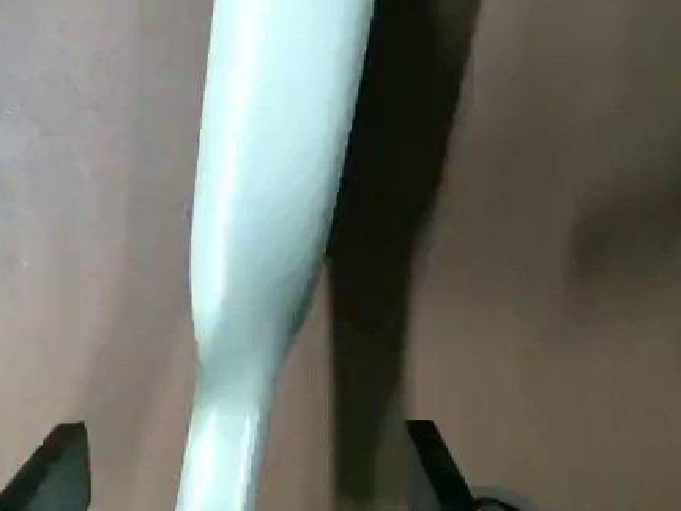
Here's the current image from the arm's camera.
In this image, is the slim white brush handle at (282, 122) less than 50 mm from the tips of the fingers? No.
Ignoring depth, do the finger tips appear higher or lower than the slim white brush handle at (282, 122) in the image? Lower.
